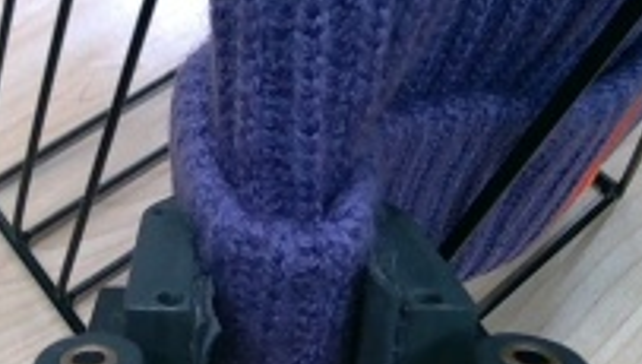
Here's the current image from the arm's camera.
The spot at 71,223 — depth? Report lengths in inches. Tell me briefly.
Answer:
Looking through the camera, the spot at 71,223 is about 9.9 in away.
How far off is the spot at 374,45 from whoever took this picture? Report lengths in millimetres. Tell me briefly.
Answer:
From the lens, the spot at 374,45 is about 76 mm away.
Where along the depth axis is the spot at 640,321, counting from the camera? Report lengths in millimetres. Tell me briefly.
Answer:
Along the camera's viewing axis, the spot at 640,321 is 251 mm out.
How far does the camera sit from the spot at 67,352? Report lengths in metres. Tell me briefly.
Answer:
Along the camera's viewing axis, the spot at 67,352 is 0.067 m out.
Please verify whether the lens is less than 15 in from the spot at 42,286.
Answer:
yes
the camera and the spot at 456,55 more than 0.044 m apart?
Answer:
yes
